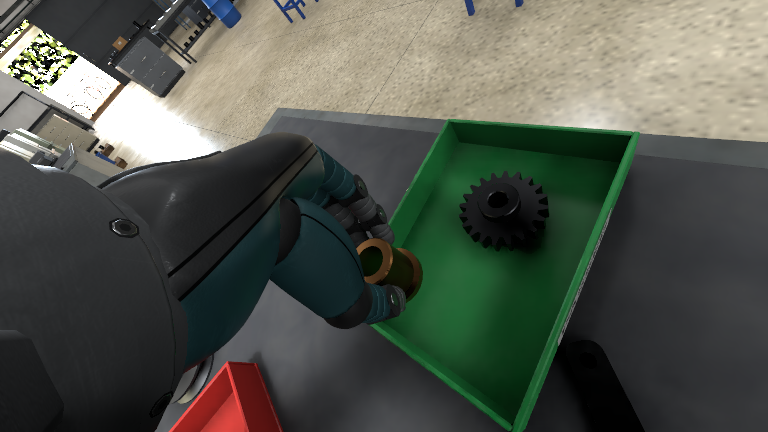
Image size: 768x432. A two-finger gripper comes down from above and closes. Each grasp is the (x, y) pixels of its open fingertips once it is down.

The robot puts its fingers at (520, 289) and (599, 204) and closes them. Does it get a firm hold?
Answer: No

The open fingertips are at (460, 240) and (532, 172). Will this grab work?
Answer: Yes

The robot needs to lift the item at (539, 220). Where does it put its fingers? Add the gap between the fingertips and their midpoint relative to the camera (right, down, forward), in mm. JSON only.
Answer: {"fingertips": [[454, 227], [556, 194]], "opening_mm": 90, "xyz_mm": [107, -4, 257]}

